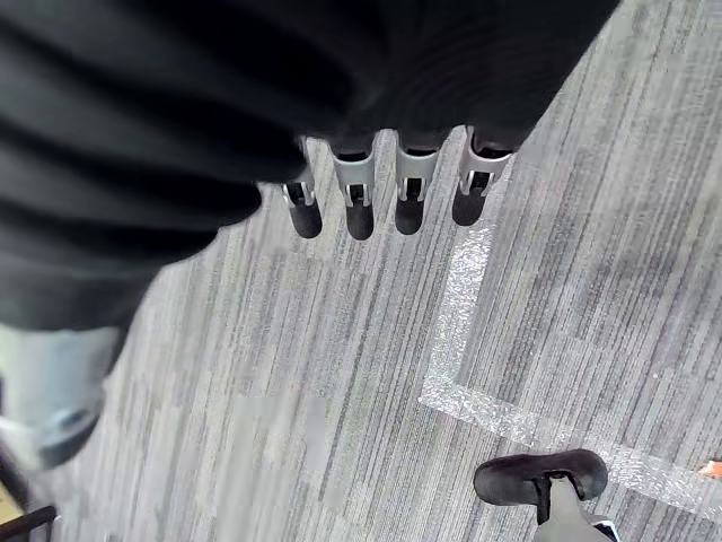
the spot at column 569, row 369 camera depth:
495 millimetres
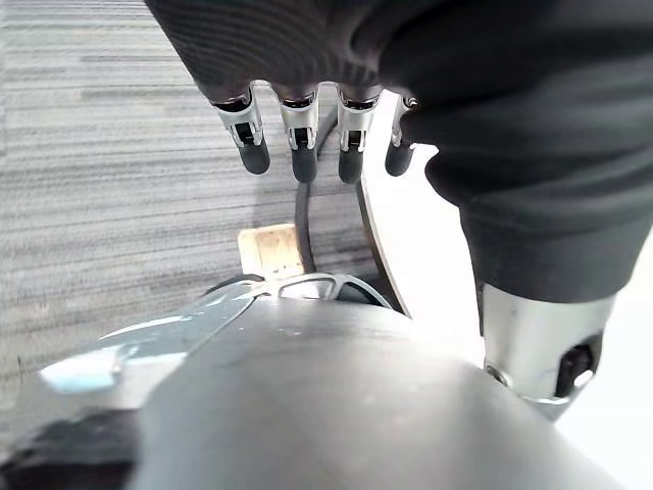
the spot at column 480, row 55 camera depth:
45 millimetres
